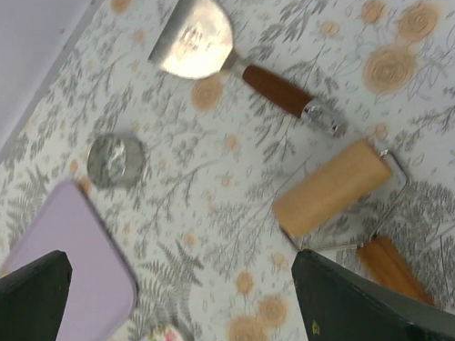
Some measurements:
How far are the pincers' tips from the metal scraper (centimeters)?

Something like 35.0 cm.

